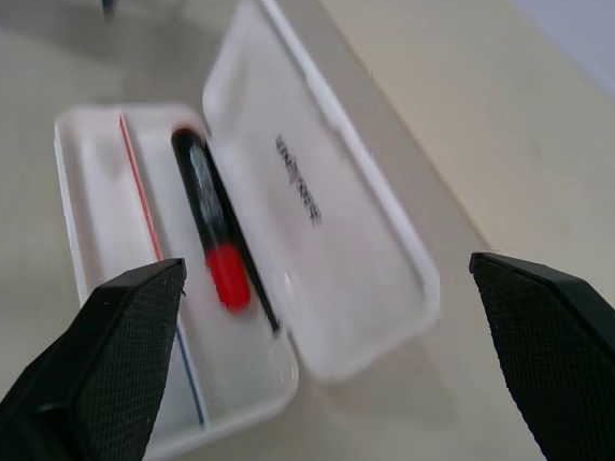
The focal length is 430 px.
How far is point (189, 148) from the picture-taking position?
265 mm

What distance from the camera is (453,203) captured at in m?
0.33

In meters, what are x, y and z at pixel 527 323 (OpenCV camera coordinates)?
(0.041, 0.017, 0.079)

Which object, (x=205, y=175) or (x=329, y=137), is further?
(x=205, y=175)

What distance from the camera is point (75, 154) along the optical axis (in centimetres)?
25.3

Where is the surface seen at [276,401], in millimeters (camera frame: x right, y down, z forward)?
(-15, 81, 200)

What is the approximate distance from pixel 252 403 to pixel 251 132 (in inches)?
6.12

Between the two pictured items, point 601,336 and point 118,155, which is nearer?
point 601,336

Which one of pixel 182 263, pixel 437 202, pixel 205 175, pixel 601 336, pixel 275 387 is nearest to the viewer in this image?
pixel 601 336

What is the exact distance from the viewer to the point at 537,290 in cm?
7.7

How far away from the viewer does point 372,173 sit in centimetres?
18.4

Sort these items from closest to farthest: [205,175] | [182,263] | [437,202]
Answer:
[182,263], [205,175], [437,202]

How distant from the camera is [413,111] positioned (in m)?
0.39

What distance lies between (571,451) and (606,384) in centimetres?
1.5

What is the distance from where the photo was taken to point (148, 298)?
7.9cm

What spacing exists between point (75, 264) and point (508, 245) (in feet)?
0.94

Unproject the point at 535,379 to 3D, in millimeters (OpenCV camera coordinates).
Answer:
(41, 27, 76)

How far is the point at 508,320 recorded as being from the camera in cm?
8.7

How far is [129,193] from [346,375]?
6.31 inches

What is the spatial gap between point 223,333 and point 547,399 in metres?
0.17

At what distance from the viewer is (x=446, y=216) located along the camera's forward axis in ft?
1.05
